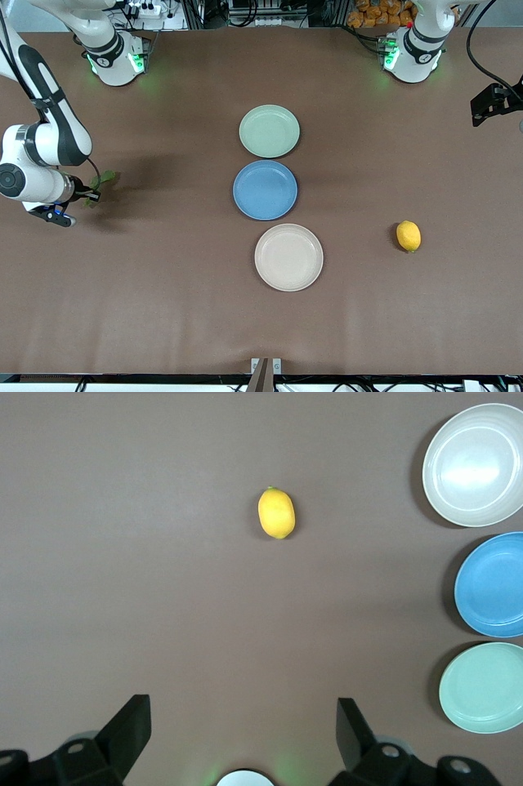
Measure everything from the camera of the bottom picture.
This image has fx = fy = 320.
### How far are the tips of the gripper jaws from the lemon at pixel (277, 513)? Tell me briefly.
Measured at the fingertips, my distance to the lemon at pixel (277, 513) is 420 millimetres.

